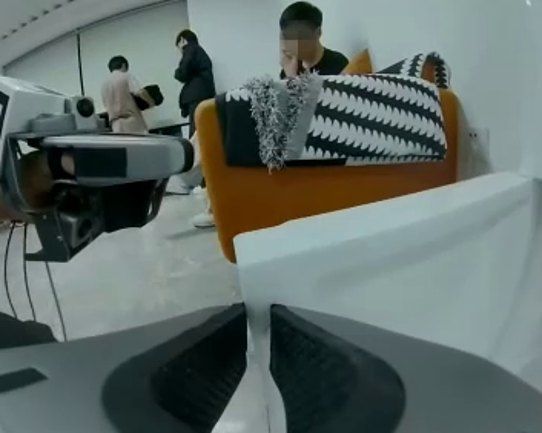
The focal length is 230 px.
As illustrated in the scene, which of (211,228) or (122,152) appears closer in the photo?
(122,152)

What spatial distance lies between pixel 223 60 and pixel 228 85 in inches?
12.18

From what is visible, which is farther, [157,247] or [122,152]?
[157,247]

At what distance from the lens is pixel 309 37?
2.782 feet

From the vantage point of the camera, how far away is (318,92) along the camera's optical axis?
0.419 metres

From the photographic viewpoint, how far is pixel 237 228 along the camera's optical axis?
52.9 centimetres

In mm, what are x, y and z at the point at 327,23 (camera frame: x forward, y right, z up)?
(1070, 344, 1115)

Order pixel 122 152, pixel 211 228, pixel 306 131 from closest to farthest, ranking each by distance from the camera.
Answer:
pixel 122 152 → pixel 306 131 → pixel 211 228

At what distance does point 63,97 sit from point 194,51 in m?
2.433

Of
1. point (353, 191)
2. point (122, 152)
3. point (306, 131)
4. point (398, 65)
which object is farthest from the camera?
point (398, 65)

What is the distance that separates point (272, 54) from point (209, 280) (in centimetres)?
262.9

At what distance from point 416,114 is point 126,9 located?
11.934 ft

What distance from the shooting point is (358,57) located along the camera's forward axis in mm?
609

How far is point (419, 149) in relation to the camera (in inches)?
17.05

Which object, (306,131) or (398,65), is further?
(398,65)

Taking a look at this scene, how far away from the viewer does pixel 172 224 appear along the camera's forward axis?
132.7 centimetres

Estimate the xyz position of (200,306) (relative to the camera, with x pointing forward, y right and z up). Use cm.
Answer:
(65.4, -20.6, -26.8)

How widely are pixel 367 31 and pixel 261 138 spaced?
83.0 cm

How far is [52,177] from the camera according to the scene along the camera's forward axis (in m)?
0.127

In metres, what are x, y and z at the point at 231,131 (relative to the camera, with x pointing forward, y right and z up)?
(0.435, -0.079, 0.169)

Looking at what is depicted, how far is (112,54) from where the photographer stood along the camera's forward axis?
222.6 cm

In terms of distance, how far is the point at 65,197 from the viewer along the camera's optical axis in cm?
14.9

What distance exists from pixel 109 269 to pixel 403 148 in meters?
1.150
